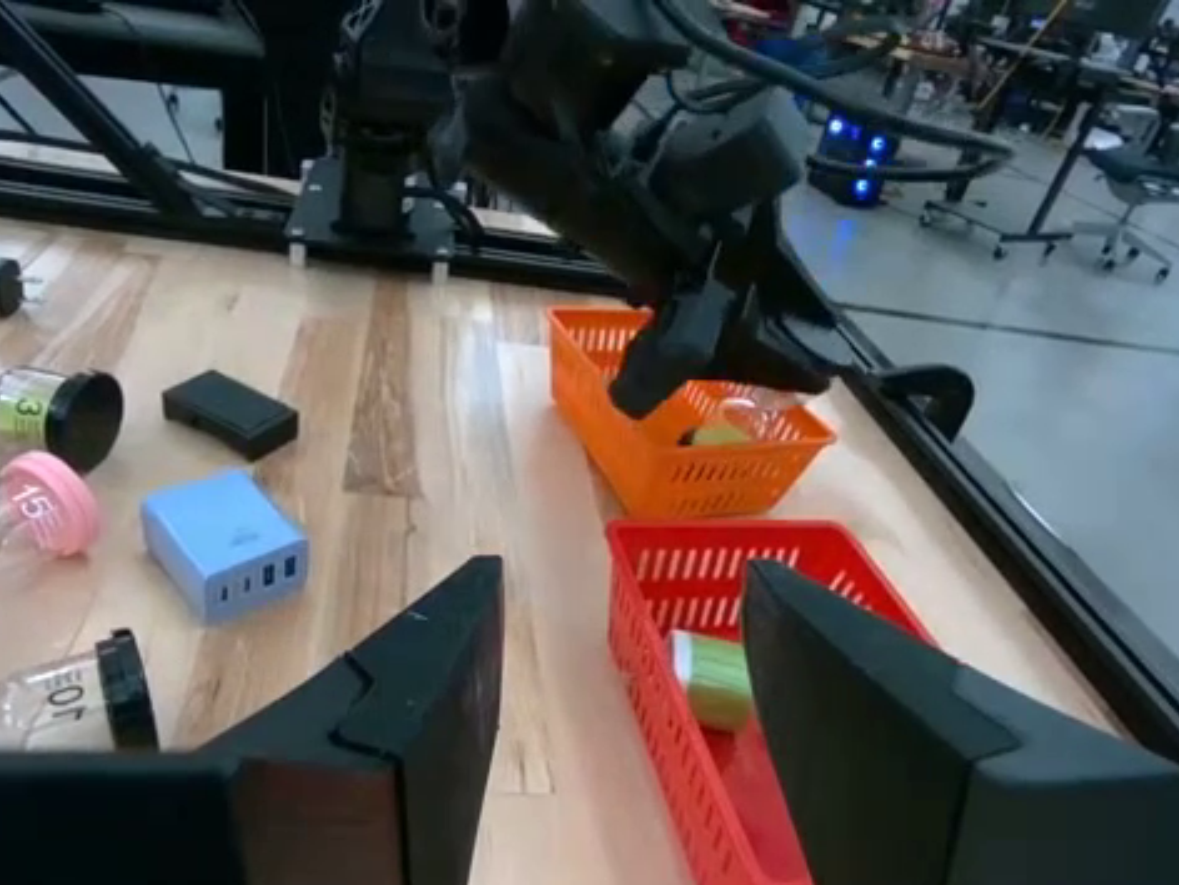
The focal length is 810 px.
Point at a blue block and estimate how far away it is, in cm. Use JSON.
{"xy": [228, 548], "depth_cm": 31.5}
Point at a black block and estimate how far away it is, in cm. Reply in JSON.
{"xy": [228, 413], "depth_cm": 41.0}
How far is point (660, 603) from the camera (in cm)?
34.5
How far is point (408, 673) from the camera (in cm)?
7.1
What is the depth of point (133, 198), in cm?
61.5
